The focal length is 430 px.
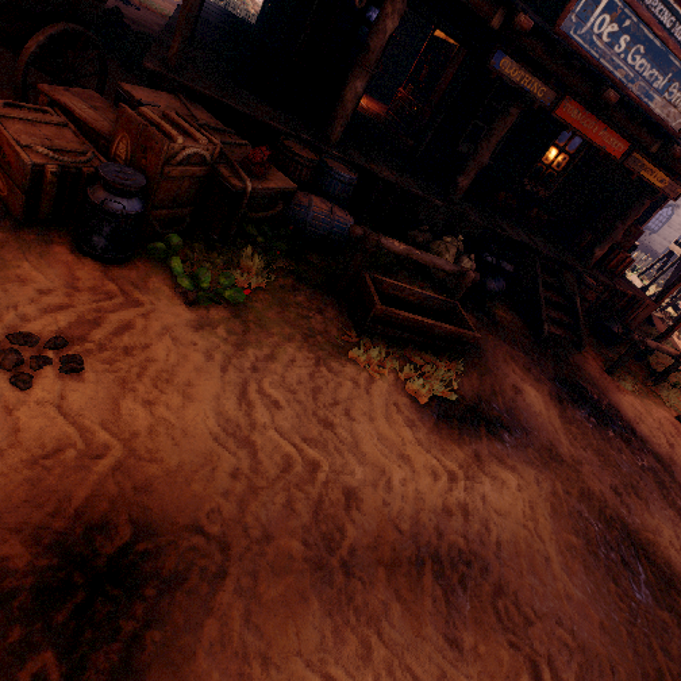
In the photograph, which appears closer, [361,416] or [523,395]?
[361,416]

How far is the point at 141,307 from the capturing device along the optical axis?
3638mm

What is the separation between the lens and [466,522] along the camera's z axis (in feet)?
11.9

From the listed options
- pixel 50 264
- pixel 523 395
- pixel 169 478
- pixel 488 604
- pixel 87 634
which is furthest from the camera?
pixel 523 395

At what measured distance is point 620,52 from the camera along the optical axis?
5.91 metres

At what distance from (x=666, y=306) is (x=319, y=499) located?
646 inches

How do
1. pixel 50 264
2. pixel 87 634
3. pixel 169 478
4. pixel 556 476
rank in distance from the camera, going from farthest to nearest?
pixel 556 476 > pixel 50 264 > pixel 169 478 > pixel 87 634

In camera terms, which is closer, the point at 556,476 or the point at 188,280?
the point at 188,280

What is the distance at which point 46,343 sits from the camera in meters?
3.01

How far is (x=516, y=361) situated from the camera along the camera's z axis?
21.1ft

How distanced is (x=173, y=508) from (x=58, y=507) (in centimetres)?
56

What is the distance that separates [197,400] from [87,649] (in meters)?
1.50

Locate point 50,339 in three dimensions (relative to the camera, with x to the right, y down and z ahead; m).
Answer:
(-1.94, -0.02, 3.04)

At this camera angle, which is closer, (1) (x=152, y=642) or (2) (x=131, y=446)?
(1) (x=152, y=642)

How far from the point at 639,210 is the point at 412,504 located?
27.3 ft

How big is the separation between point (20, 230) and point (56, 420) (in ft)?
6.44

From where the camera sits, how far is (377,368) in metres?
4.49

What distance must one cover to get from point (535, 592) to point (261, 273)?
3818 millimetres

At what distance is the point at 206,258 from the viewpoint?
177 inches

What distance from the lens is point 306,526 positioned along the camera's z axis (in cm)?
295

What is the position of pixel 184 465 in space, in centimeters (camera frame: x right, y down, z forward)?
(-98, 78, 288)

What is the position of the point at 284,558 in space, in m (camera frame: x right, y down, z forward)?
(-0.33, 1.30, 2.74)

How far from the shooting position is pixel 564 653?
316 centimetres
